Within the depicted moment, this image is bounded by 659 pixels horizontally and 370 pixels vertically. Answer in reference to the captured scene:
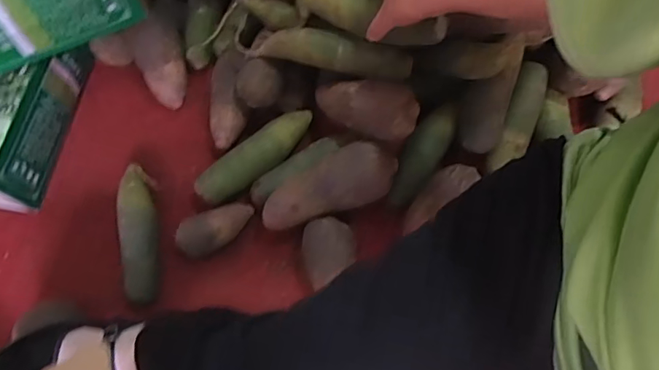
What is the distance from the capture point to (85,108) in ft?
2.63

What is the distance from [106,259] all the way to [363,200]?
1.328 feet

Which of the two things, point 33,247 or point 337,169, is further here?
point 33,247

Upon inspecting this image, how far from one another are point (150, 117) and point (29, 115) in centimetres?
17.2

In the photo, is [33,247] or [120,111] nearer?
[33,247]

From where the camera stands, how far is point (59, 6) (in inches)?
24.60

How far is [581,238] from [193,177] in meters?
0.60

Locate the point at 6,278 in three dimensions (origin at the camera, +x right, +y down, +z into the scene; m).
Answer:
(-0.464, 0.134, 0.704)

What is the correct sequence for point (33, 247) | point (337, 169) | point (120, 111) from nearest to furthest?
point (337, 169)
point (33, 247)
point (120, 111)

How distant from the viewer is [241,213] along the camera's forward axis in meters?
0.71

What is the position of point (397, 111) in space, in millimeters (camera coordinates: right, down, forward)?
(88, -94, 632)

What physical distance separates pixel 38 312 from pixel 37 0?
0.40 m

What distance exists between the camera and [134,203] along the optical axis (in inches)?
27.19

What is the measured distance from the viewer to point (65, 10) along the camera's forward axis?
635 mm

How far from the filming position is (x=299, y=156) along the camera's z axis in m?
0.72

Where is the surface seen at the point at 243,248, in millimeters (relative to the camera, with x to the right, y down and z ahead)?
(-127, 93, 723)

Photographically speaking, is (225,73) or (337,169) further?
(225,73)

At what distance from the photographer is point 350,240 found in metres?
0.65

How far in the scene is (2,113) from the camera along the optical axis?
0.65m

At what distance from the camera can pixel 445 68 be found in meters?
0.70

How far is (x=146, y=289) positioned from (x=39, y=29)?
364 mm

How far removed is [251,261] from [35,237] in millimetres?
328

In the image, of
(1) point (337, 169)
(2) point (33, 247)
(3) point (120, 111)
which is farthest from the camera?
(3) point (120, 111)
